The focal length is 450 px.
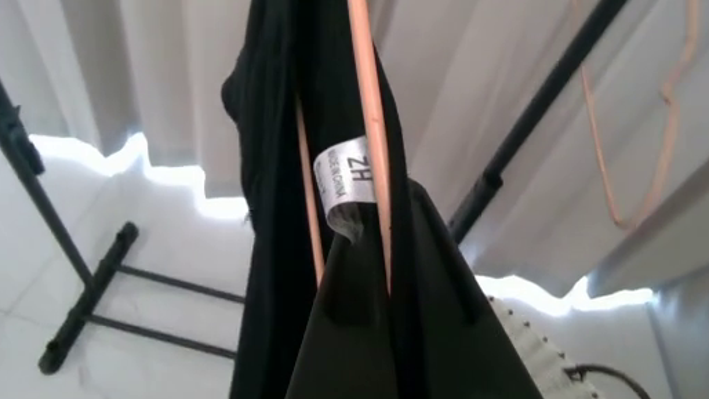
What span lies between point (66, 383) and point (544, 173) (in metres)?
1.170

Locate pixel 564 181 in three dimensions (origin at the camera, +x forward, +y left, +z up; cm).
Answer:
(104.6, -49.1, 4.2)

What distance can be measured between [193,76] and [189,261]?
0.475 m

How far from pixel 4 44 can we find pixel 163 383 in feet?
2.957

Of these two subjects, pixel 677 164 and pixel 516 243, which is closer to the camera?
pixel 677 164

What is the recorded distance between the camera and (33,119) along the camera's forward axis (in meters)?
1.227

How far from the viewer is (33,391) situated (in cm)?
92.3

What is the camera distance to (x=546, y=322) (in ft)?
4.424

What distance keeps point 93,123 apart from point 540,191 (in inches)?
46.83

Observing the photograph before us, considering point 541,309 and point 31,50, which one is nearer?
point 31,50

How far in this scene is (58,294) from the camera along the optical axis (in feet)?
3.423

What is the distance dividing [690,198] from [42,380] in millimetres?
1491

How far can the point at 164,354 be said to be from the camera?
3.351 ft

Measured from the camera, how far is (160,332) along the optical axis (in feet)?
3.443

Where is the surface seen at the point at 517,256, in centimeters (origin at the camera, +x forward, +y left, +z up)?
(127.3, -46.4, -16.1)

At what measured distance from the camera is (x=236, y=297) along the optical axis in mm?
1132

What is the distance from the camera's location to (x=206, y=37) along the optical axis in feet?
3.172

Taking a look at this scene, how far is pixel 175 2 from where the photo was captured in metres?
0.940

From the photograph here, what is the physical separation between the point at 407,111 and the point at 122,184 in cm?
83.5

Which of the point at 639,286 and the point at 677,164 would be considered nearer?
the point at 677,164

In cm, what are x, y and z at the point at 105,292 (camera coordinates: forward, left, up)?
(107.6, 61.4, -22.8)
